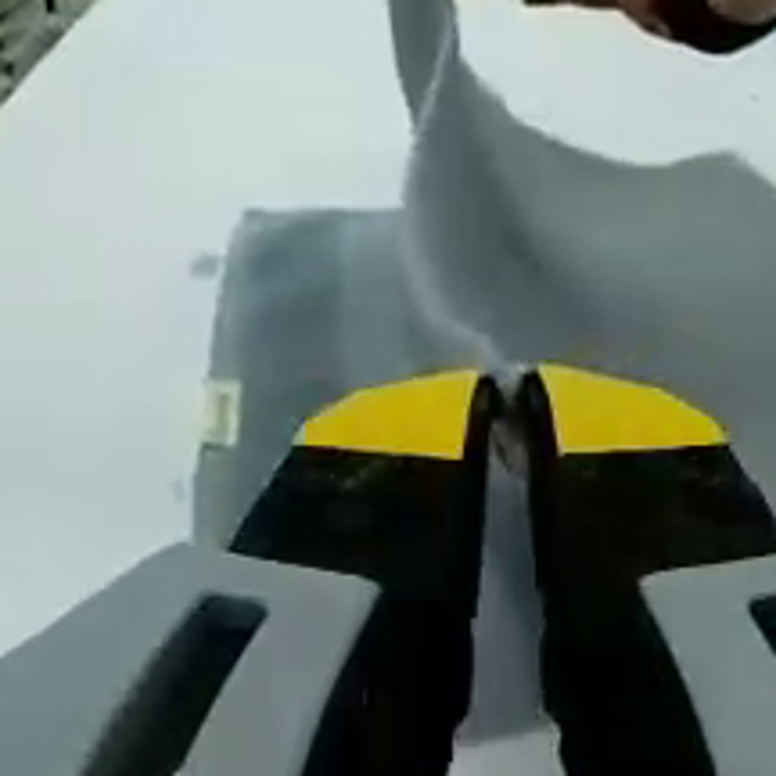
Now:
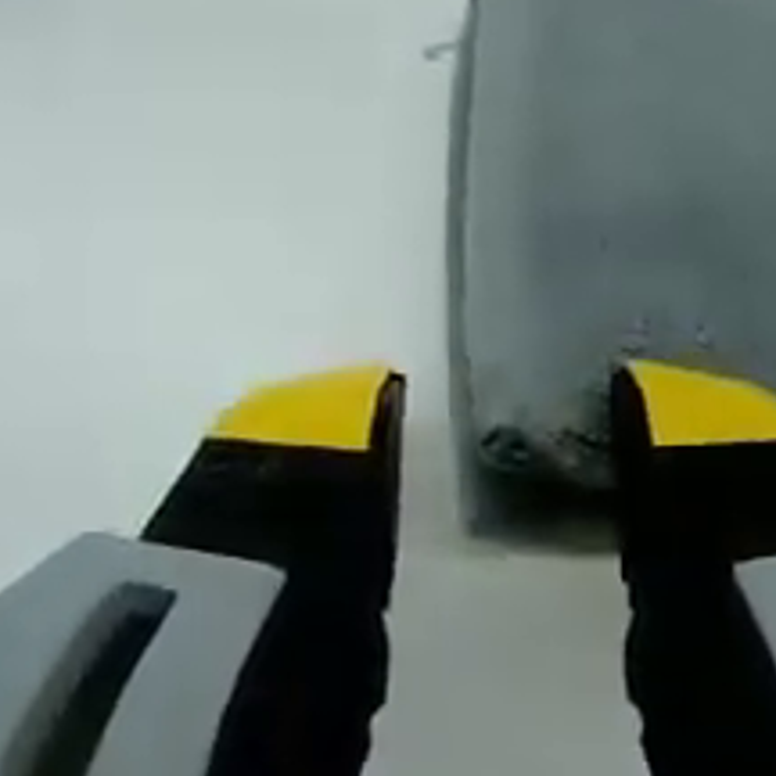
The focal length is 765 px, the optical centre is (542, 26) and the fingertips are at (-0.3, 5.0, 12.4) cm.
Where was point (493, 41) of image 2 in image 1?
[215, 473]
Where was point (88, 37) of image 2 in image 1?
out of view
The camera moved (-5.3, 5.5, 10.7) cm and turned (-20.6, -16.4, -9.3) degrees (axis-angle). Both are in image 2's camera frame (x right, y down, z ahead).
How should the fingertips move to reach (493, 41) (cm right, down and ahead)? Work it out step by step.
Match in image 1: (215, 473)
Lens distortion: too large to triangulate
Depth ~ 20.3 cm
Right of the camera = (x - centre x) * depth / focal length = (493 - 542) * 20.3 / 765 = -1.3 cm
Down from the camera = (y - centre y) * depth / focal length = (41 - 26) * 20.3 / 765 = 0.4 cm
Offset = (right, down, depth) - fingertips = (-1.3, 0.4, 20.3) - (-0.3, 5.0, 12.4) = (-1.0, -4.6, 7.9) cm
Would the fingertips close on that exact spot? no
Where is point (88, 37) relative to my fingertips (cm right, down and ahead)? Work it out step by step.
Match in image 1: out of view, so can't triangulate
Depth ~ 19.5 cm
Right of the camera ~ -13.3 cm
Down from the camera ~ 0.3 cm
Offset = (right, down, depth) - fingertips = (-13.3, 0.3, 19.5) - (-0.3, 5.0, 12.4) = (-13.0, -4.7, 7.1) cm
Would the fingertips close on that exact spot? no
